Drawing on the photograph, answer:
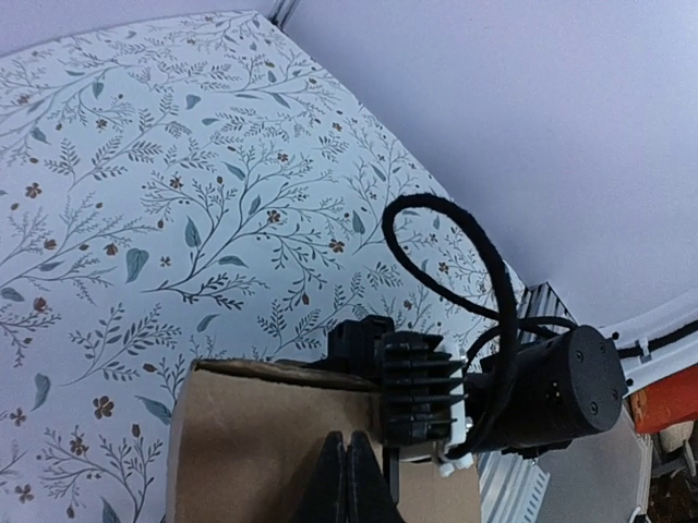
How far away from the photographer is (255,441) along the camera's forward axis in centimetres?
9.1

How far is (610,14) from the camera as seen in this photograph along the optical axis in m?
0.358

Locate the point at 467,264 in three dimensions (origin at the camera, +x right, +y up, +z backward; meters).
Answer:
(0.175, -0.012, -0.517)

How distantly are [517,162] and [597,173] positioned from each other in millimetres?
135

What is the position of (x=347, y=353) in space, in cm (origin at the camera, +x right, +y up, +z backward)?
(0.1, -4.7, -17.7)

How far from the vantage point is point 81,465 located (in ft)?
0.605

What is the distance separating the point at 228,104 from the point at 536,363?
43.3 centimetres

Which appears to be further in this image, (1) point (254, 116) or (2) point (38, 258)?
(1) point (254, 116)

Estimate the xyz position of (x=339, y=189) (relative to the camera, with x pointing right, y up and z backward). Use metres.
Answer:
(-0.008, 0.083, -0.452)

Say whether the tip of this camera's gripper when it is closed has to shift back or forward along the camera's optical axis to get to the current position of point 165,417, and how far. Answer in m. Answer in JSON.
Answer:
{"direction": "forward", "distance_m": 0.142}

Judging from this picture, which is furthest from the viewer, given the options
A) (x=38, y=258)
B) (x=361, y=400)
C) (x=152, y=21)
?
(x=152, y=21)

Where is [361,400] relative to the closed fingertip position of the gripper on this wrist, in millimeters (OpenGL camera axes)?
(5, 8, -17)

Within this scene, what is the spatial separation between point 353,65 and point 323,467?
2.246 ft

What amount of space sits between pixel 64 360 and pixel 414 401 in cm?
25.6

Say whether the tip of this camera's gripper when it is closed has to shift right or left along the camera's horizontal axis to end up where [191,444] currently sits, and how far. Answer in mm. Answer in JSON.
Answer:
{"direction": "left", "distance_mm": 41}

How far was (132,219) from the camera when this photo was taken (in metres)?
0.294

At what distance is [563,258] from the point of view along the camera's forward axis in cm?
58.5

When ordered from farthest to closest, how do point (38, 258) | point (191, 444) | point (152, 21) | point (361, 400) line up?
point (152, 21) → point (38, 258) → point (361, 400) → point (191, 444)

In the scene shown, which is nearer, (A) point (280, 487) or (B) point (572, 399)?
(A) point (280, 487)

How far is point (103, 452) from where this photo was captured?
198 mm

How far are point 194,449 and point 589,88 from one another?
611 mm

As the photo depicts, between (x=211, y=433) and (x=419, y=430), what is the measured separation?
0.057 m

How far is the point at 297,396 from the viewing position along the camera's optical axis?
0.102 metres

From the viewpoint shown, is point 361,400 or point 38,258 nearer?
point 361,400

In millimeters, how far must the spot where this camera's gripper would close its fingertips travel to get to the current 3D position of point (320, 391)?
20

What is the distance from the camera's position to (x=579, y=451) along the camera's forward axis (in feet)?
1.499

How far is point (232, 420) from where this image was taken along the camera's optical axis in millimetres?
91
